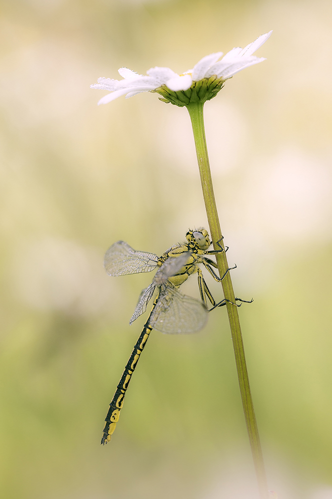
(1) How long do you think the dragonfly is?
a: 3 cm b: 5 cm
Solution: b
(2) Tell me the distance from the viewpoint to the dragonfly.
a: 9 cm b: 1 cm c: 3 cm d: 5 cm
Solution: a
